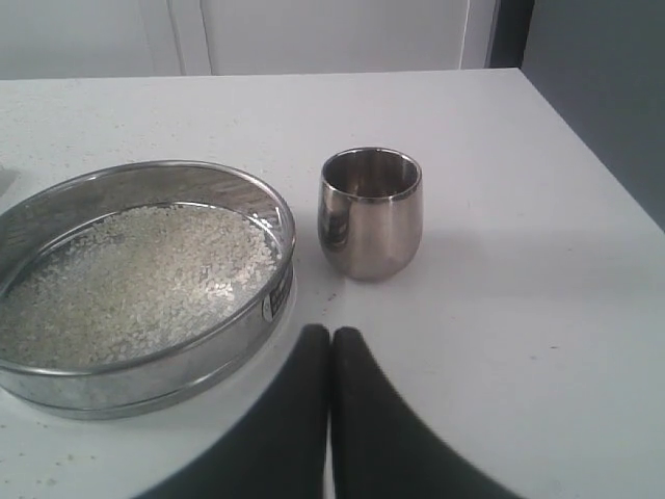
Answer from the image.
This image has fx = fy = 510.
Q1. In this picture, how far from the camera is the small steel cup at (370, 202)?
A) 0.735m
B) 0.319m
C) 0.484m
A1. B

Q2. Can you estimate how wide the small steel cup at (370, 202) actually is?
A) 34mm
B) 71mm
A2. B

